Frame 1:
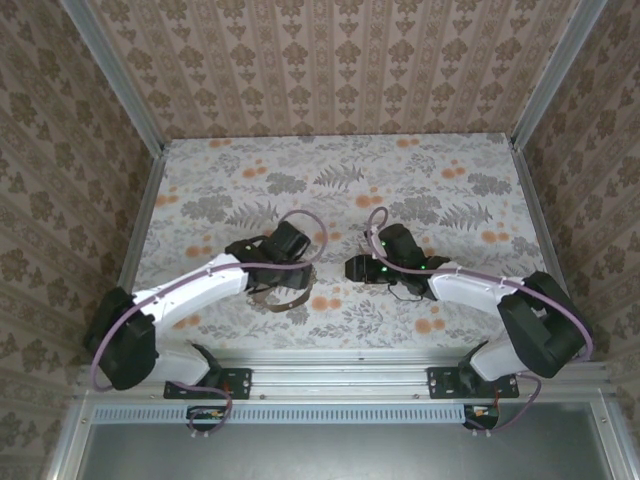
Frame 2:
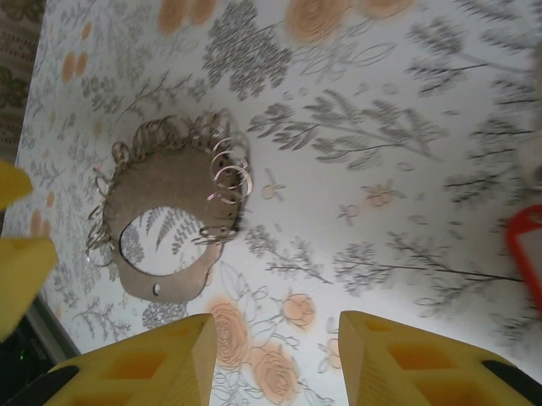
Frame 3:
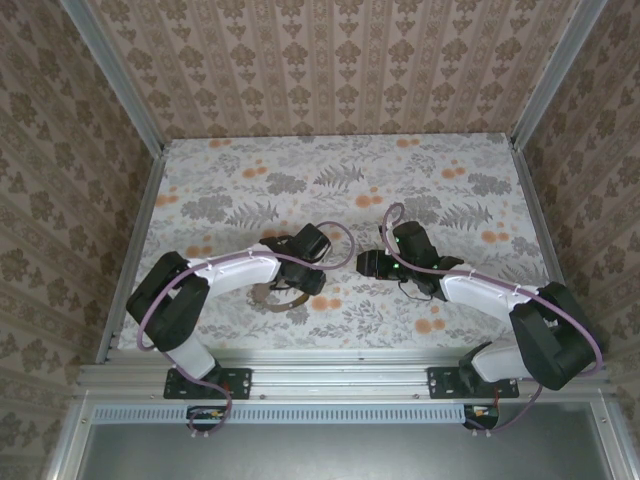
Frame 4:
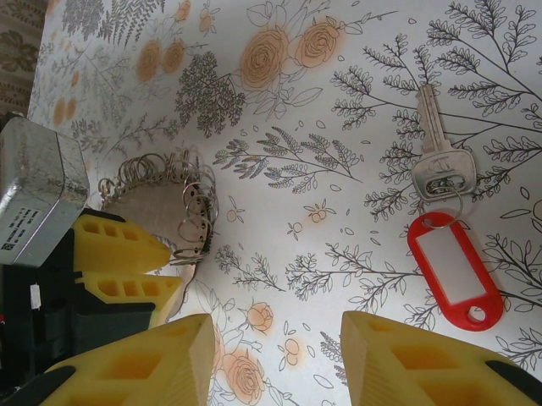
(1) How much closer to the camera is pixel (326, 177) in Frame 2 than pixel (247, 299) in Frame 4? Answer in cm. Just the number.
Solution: 3.5
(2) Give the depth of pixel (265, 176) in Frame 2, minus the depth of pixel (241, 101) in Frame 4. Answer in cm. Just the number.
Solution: -3.2
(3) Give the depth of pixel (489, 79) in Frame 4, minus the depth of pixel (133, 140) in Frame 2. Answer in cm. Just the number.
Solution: -15.4
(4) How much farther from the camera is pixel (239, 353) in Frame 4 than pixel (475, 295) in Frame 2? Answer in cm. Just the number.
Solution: 7.8
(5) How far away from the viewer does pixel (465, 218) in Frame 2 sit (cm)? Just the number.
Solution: 12.6
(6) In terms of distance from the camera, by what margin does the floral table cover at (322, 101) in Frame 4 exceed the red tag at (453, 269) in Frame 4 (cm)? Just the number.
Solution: 5.0
